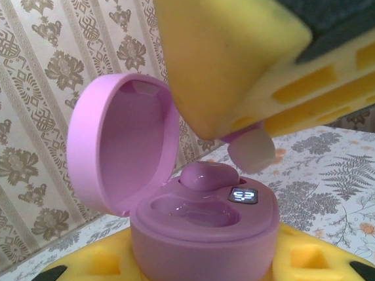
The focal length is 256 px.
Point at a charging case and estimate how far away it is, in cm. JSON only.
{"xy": [206, 247], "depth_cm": 5.2}
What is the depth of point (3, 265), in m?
0.474
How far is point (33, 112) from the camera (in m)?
0.462
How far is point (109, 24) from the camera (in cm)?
51.4
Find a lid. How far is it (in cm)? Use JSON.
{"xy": [122, 149], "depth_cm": 8.4}
